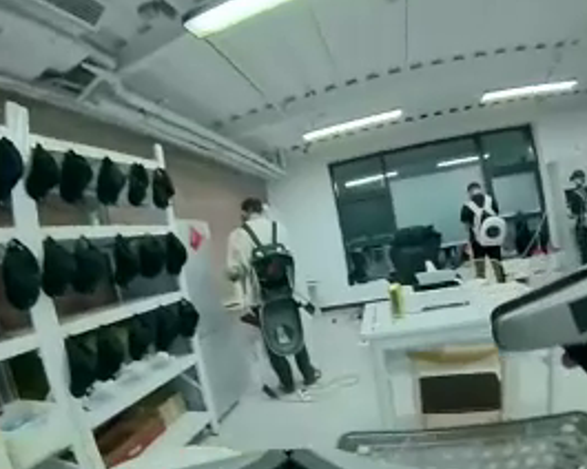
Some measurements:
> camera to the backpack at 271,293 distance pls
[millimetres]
2451 mm
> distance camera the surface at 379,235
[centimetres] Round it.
521 cm
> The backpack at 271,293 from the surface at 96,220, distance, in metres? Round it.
1.34 m
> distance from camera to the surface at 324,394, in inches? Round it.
94 in
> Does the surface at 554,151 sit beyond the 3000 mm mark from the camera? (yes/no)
yes
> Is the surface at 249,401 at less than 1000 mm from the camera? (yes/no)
no
